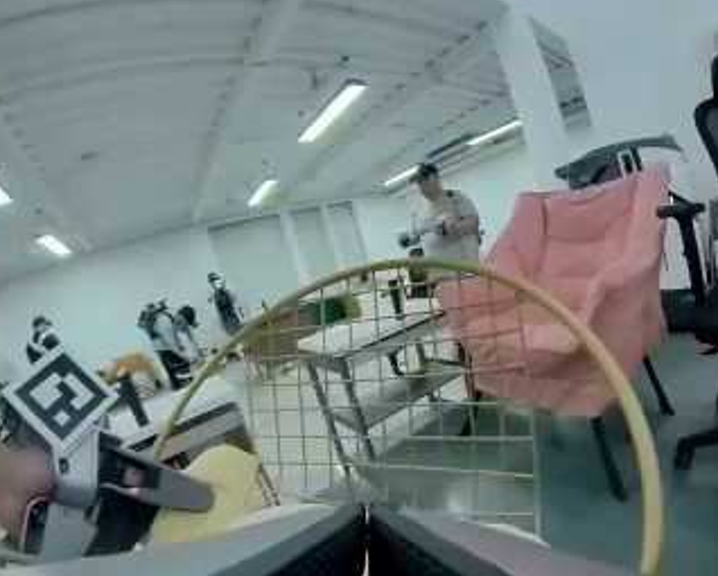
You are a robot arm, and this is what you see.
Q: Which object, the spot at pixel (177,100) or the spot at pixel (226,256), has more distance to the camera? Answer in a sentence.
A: The spot at pixel (226,256) is further.
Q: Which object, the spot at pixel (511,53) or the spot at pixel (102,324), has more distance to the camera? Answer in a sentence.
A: The spot at pixel (102,324) is further.
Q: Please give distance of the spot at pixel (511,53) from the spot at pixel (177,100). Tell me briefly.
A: About 9.1 feet apart.
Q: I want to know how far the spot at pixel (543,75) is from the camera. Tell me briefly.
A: Roughly 7.3 feet from the viewpoint.
